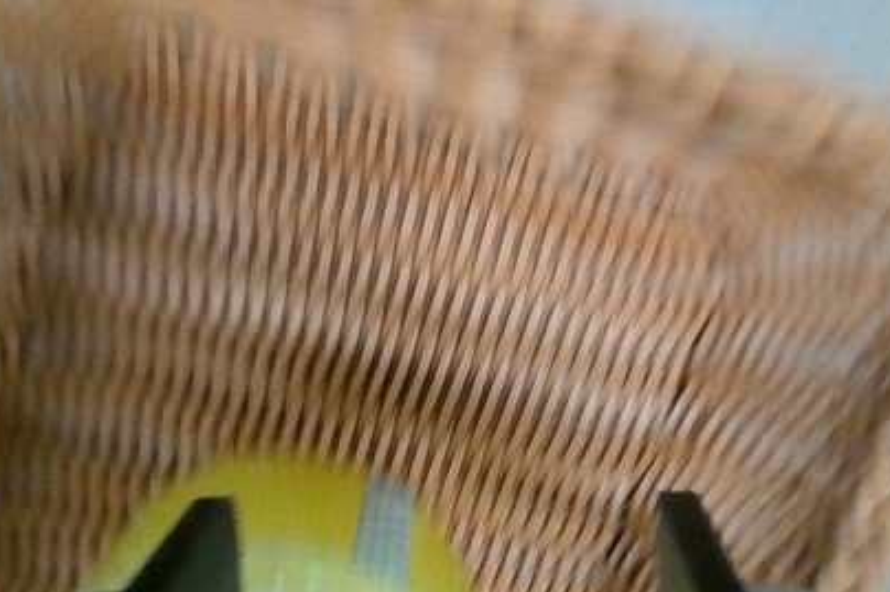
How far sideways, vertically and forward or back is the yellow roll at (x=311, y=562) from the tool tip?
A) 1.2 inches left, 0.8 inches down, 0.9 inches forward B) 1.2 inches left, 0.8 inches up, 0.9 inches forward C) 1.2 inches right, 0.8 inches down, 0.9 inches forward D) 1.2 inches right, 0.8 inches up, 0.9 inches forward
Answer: A) 1.2 inches left, 0.8 inches down, 0.9 inches forward
